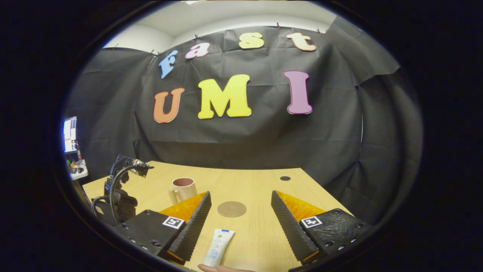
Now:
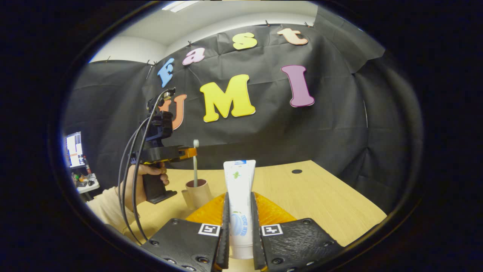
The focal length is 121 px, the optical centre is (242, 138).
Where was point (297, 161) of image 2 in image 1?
[287, 168]
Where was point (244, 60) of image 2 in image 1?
[248, 60]
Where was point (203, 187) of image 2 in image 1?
[190, 186]
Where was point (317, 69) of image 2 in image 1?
[320, 78]
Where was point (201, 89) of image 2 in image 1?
[200, 84]
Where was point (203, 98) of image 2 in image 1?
[200, 94]
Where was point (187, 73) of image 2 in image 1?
[188, 66]
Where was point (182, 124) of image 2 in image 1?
[175, 118]
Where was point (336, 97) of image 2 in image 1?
[335, 108]
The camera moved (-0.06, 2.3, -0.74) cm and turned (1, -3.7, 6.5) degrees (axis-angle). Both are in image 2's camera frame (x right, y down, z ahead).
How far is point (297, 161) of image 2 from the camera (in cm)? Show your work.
Same point in image 1: (287, 168)
Lens distortion: too large to triangulate
Depth ~ 71.4 cm
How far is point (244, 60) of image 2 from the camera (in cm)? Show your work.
Same point in image 1: (248, 60)
Lens distortion: too large to triangulate
Depth ~ 70.4 cm
